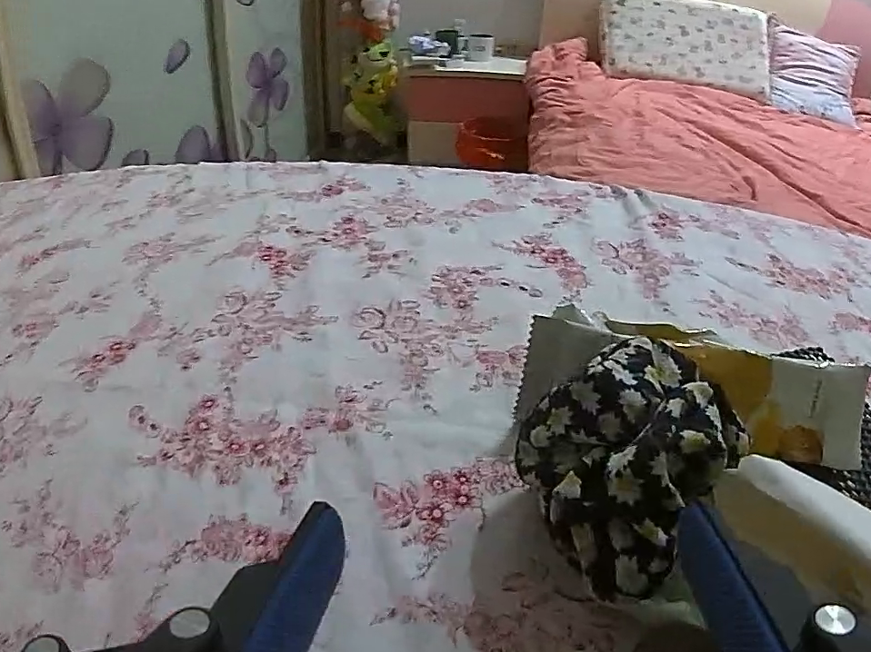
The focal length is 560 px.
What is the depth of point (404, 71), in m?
1.787
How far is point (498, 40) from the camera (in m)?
1.950
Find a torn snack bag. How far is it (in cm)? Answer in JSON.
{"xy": [781, 388], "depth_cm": 20.3}
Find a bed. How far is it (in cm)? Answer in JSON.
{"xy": [745, 162], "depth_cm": 127.2}
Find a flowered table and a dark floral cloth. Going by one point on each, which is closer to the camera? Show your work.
Flowered table: at (153, 344), depth ≈ 23.6 cm
Dark floral cloth: at (627, 461), depth ≈ 14.1 cm
Depths: 14.1 < 23.6
Answer: dark floral cloth
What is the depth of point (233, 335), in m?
0.246
